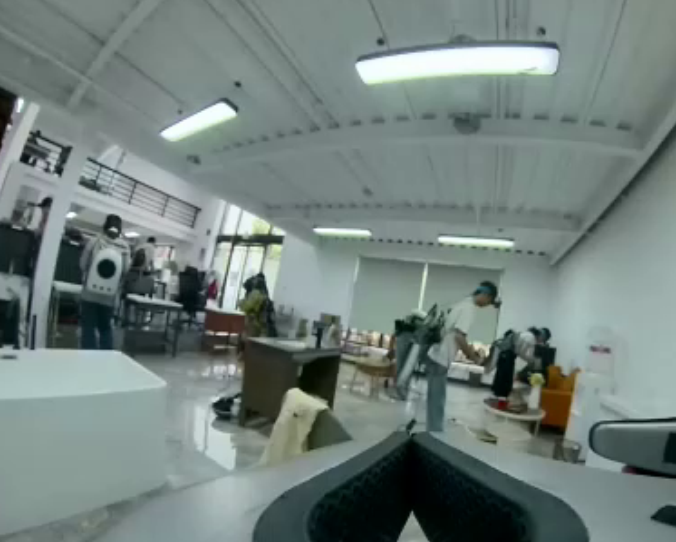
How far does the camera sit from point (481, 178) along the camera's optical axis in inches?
112.66

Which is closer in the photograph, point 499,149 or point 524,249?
point 499,149

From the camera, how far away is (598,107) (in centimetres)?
133.5

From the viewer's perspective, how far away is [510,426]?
6.891 feet

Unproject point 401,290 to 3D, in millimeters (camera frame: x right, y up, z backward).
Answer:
(1108, -347, -4739)

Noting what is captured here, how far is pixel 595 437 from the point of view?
0.362ft

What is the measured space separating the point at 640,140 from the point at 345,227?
4256mm

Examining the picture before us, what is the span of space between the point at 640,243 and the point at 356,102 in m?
2.88

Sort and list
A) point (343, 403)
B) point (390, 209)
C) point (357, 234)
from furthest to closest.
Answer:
point (357, 234) → point (390, 209) → point (343, 403)

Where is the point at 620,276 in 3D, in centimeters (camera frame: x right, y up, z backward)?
(279.0, 2.0, -184.8)

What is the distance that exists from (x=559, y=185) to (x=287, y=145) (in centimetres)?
310.3

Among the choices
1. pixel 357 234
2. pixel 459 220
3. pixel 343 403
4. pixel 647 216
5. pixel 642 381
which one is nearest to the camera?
pixel 642 381

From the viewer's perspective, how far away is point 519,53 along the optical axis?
1.05 metres

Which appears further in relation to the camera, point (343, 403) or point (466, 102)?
point (343, 403)

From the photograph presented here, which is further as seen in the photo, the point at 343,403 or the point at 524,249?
the point at 524,249

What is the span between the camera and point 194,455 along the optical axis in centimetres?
154.9

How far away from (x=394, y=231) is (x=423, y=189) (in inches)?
51.48

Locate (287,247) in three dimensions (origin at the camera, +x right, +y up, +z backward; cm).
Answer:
(-101.1, 47.0, -557.8)

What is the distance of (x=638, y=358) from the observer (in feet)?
4.28

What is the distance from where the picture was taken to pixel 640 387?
1.18 meters

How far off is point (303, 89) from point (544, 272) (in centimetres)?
473.0

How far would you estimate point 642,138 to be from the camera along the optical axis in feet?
4.08

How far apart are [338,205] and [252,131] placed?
6.529 feet
